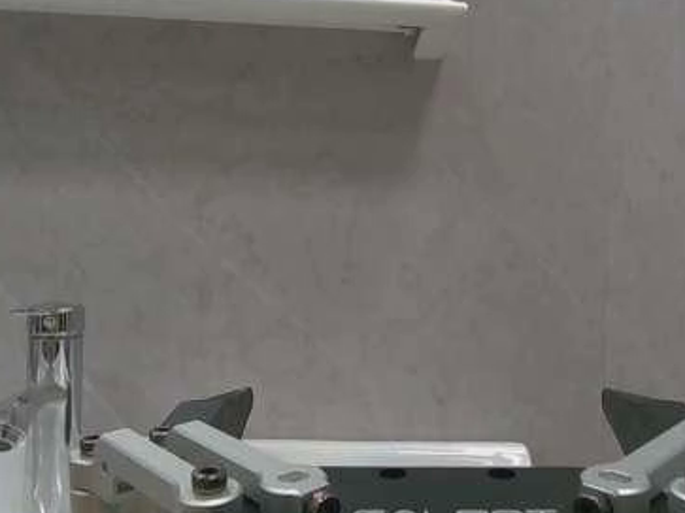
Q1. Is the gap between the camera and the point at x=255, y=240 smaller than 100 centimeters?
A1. yep

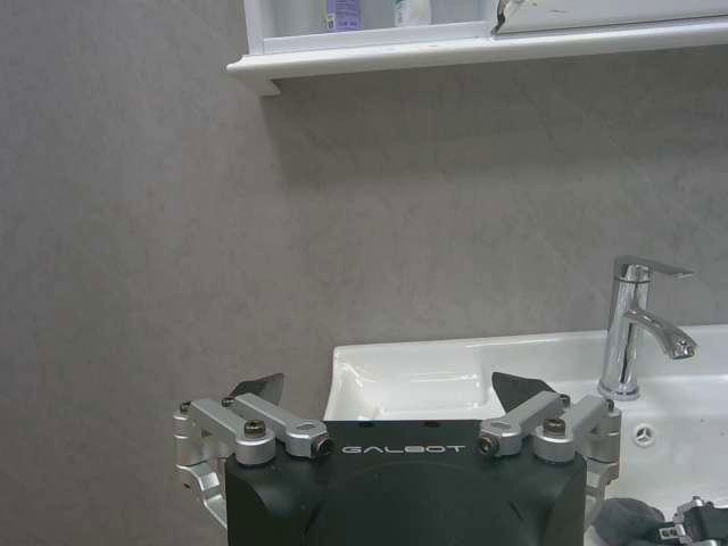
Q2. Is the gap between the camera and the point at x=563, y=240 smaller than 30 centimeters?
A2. nope

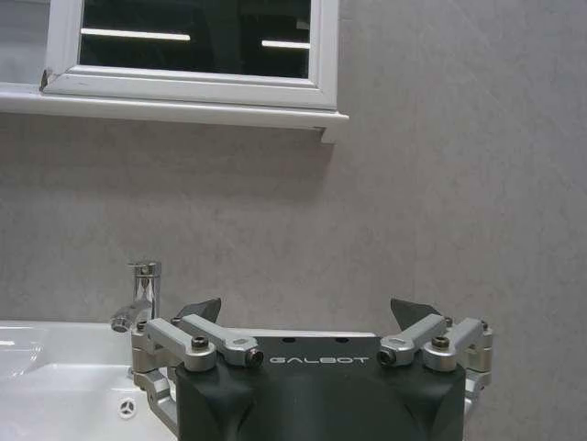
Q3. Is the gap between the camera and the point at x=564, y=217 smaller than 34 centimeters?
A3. nope

